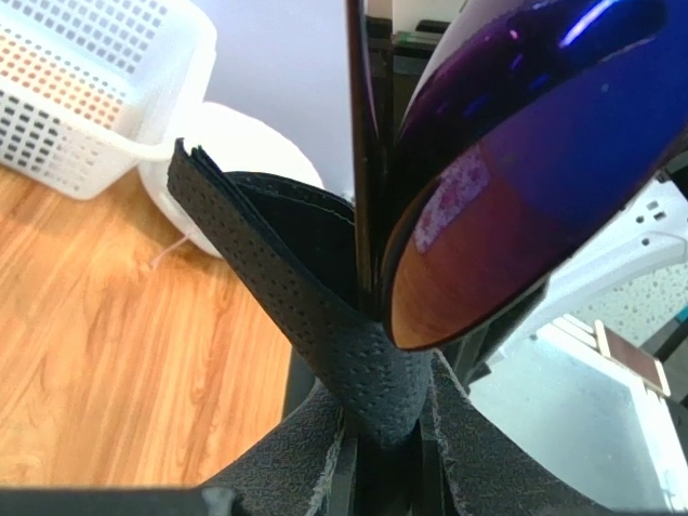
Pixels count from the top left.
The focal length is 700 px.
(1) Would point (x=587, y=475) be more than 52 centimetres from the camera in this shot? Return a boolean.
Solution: True
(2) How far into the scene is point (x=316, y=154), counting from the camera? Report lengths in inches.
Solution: 33.1 inches
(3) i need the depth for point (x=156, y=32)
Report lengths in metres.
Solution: 0.726 metres
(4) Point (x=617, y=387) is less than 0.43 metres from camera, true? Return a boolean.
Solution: False
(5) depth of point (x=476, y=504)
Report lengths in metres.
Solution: 0.070 metres
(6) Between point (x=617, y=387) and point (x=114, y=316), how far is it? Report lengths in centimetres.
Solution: 71.0 centimetres
